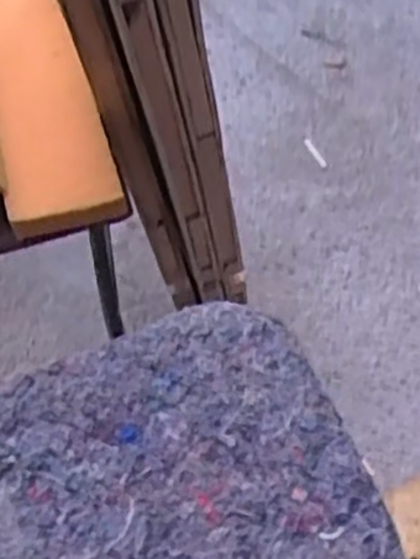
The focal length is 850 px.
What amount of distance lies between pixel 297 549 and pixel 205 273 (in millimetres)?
728

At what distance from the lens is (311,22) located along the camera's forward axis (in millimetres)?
1713

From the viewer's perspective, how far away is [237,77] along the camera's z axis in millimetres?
1617

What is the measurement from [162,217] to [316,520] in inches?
23.06

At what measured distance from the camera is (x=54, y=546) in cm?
44.2

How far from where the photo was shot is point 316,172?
147.4cm

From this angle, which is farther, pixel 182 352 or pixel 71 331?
pixel 71 331

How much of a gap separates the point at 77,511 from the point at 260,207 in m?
0.984

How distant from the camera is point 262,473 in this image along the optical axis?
1.540ft

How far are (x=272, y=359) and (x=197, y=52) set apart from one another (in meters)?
0.362

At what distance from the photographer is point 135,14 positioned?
685 mm

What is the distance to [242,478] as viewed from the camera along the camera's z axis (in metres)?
0.467

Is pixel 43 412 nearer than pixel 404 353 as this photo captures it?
Yes

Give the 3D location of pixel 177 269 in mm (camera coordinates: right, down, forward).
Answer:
(-43, -12, 1121)

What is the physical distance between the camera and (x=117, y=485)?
18.19 inches

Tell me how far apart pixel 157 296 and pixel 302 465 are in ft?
2.621

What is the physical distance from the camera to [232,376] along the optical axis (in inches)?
19.68

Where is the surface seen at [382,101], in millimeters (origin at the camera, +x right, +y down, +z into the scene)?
(302, -309, 1553)

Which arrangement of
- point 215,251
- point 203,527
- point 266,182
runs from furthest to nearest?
point 266,182 > point 215,251 > point 203,527

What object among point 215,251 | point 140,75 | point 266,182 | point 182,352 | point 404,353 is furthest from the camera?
point 266,182

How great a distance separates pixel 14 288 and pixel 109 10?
0.660m

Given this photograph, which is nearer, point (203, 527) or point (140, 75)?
point (203, 527)

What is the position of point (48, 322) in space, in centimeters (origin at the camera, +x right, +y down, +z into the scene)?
(-23.3, 6.2, 122.4)
